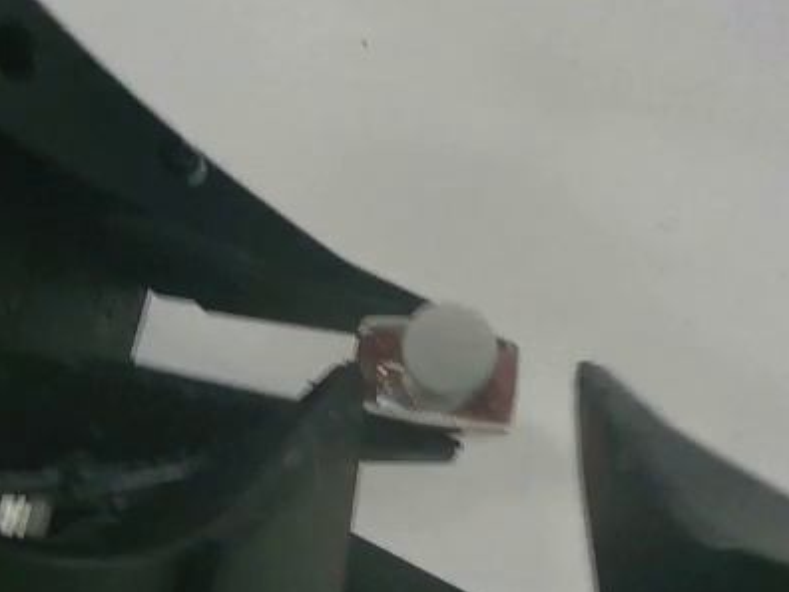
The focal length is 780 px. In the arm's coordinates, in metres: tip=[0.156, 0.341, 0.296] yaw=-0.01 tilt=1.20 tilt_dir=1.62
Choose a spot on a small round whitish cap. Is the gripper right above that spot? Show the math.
Small round whitish cap: pixel (447, 341)
Where the gripper would land: (471, 390)
Offset right in the picture ≈ -0.004 m
Offset up in the picture ≈ 0.010 m
Picture right, in the arm's axes = (cos(yaw), sin(yaw)) = (cos(-0.01), sin(-0.01)) = (1.000, -0.010)
Picture up, in the arm's axes = (-sin(yaw), cos(yaw)) = (0.010, 1.000)
Move = offset right × picture right + offset up × picture up = -0.004 × (1.000, -0.010) + 0.010 × (0.010, 1.000) = (-0.004, 0.010) m
Target = tip + move = (0.156, 0.341) + (-0.004, 0.010) = (0.152, 0.351) m
Length of the move = √((-0.004)² + 0.010²) = 0.011 m
Lined up (within 0.02 m)? 0.011 < 0.02, so yes
